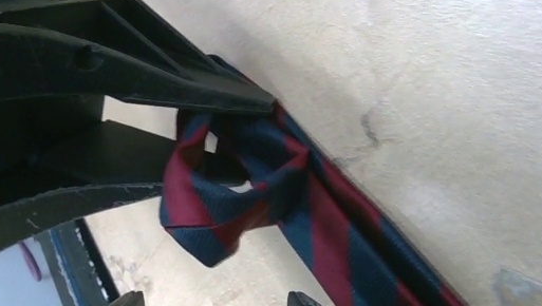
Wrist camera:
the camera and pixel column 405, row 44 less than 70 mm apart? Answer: No
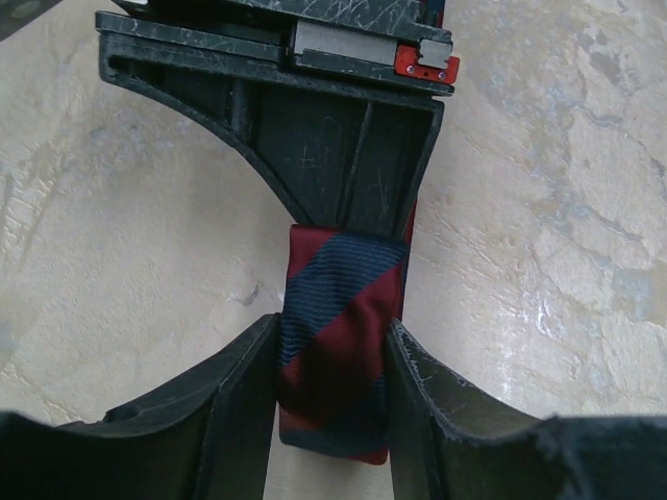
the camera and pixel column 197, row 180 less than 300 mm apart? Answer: Yes
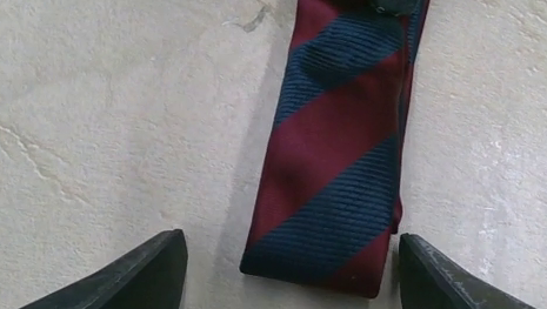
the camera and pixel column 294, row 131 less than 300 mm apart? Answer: Yes
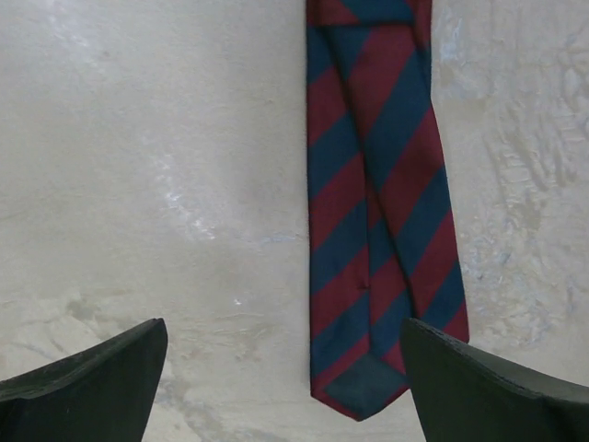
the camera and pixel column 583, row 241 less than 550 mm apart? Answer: Yes
